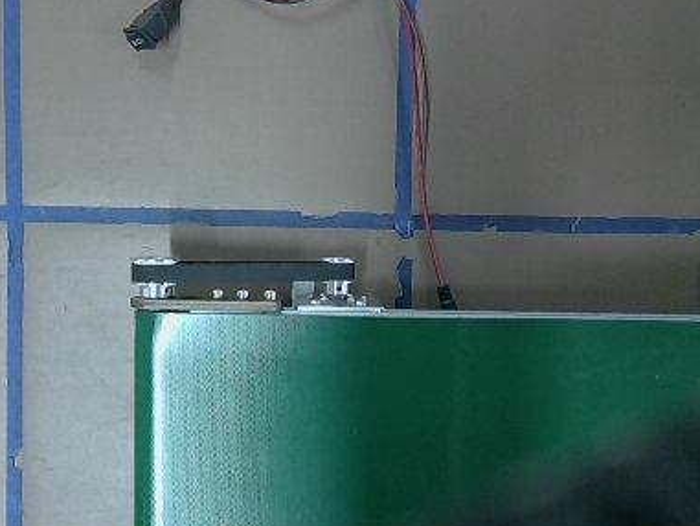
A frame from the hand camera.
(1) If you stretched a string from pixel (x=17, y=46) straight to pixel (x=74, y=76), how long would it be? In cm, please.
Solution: About 3.9 cm.
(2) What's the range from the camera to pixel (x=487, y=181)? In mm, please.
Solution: About 525 mm.
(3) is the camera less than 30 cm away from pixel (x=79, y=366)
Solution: No.
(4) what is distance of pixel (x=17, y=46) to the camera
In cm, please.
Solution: About 50.5 cm.
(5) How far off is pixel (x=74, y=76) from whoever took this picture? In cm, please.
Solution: About 50.7 cm.
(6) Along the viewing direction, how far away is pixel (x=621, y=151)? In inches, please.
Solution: About 20.8 in.
